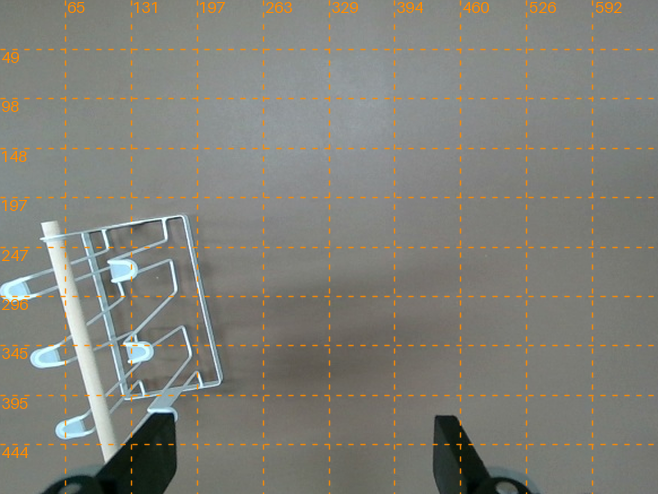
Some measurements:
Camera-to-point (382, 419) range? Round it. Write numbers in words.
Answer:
Fifty-eight centimetres.
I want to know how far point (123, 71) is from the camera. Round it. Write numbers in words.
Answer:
Fifty-two centimetres.
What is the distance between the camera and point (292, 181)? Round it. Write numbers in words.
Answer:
Fifty-four centimetres.
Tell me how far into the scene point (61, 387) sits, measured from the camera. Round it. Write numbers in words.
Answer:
Fifty-eight centimetres.
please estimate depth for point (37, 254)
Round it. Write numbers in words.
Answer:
Fifty-five centimetres.
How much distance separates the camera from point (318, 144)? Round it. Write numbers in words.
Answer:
Fifty-three centimetres.
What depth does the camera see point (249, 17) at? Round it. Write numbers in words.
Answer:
Fifty-one centimetres.
